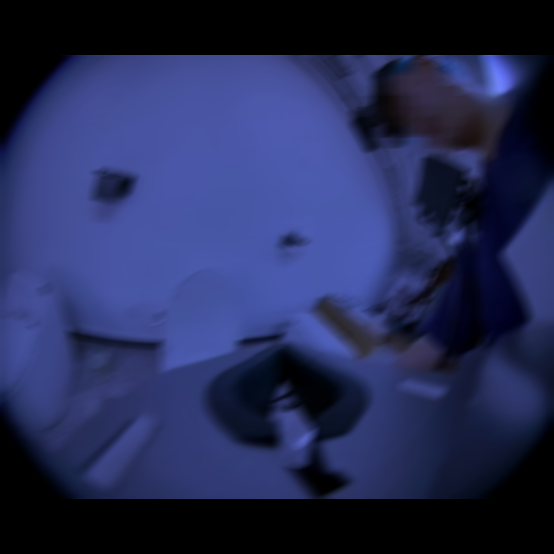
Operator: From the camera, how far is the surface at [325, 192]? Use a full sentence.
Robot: From the lens, the surface at [325, 192] is about 969 millimetres away.
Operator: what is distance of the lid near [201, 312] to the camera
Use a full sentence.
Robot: The camera depth at the lid near [201, 312] is 527 millimetres.
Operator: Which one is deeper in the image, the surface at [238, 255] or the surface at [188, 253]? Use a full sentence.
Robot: Of the surface at [188, 253] and the surface at [238, 255], the one with the larger depth is the surface at [238, 255].
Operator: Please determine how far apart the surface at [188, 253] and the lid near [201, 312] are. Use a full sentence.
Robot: A straight line from the surface at [188, 253] to the lid near [201, 312] would be 362 millimetres long.
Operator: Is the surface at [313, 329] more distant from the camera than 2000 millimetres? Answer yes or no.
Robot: no
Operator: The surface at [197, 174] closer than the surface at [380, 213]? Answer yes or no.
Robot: yes
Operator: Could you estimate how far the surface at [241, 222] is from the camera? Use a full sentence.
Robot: The distance from the camera to the surface at [241, 222] comes out to 757 millimetres.
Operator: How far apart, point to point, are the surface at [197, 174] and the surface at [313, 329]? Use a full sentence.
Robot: The 3D distance between the surface at [197, 174] and the surface at [313, 329] comes to 1323 millimetres.
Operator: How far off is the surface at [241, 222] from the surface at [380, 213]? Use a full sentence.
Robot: In the real scene, the surface at [380, 213] and the surface at [241, 222] are separated by 2097 millimetres, point to point.
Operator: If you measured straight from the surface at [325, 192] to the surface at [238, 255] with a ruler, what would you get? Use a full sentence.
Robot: Measured in 3D, the distance from the surface at [325, 192] to the surface at [238, 255] is 867 millimetres.
